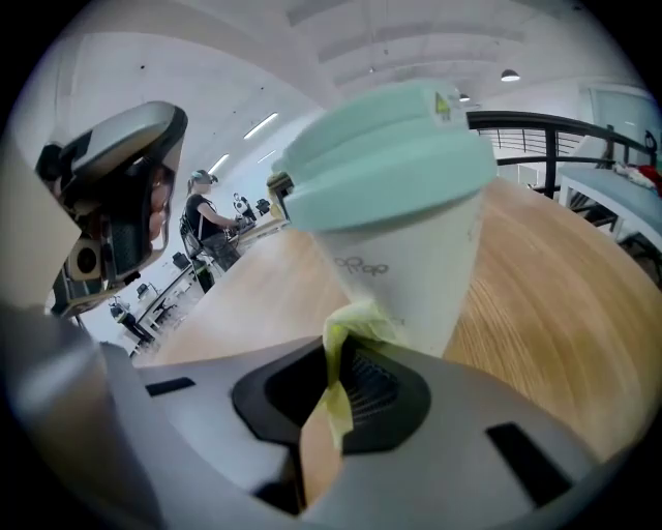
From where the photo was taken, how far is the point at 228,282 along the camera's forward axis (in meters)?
0.533

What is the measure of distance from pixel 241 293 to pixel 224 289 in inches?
5.87

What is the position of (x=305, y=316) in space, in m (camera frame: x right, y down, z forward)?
(-0.052, 0.095, 0.252)

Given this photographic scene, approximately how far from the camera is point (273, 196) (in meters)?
0.837

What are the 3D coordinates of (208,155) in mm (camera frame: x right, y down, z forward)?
(-4450, -3630, 3878)

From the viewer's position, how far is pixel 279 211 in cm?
91.9

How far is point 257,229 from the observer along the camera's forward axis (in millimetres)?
1347

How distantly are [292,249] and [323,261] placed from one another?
19.1cm

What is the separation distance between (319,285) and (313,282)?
0.81 inches

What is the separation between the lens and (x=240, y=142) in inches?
159.60

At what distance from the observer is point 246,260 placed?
648 mm

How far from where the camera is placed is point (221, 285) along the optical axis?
21.12 inches

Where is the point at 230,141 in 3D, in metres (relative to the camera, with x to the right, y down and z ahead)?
(-3.589, -4.014, 3.873)

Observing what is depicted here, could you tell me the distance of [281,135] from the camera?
163.46 inches

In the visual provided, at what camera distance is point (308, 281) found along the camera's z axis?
33.4 cm
